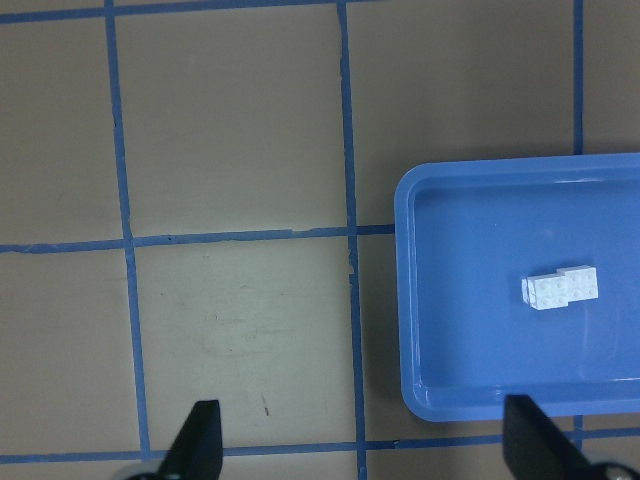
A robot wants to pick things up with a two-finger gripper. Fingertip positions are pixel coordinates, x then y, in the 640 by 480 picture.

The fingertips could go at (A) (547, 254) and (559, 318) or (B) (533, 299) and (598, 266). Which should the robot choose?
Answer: A

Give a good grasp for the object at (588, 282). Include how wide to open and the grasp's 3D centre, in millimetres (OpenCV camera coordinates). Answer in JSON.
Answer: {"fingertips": [[551, 260], [562, 311]], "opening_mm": 57, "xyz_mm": [249, 47, 492]}

